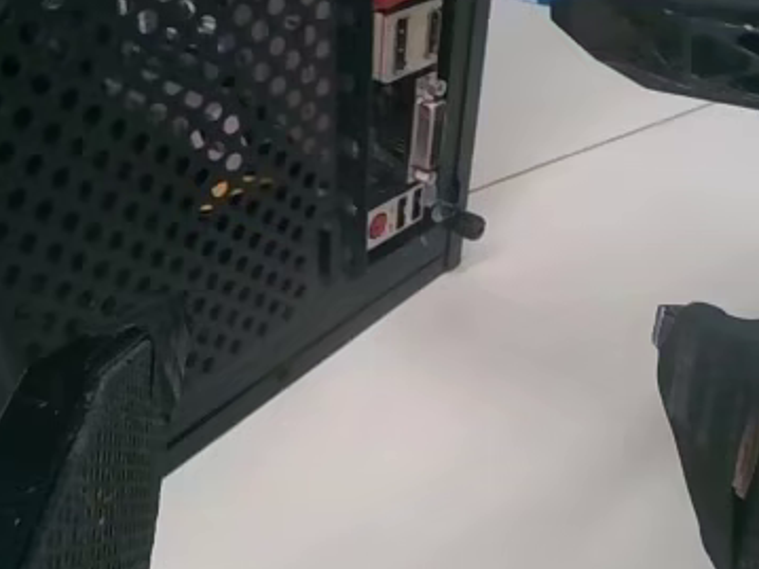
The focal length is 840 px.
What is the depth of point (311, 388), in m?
0.273
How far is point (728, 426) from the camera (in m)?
0.082
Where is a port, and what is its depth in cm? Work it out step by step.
Position in the image: (406, 34)
Edge pixels: (408, 7), (408, 72)
Size in the image = 72 - 7 = 65 px
Real size ~ 2.0 cm
Depth = focal length * real size / size in the image = 840 * 2.0 / 65 = 25.8 cm
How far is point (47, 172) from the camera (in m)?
0.170
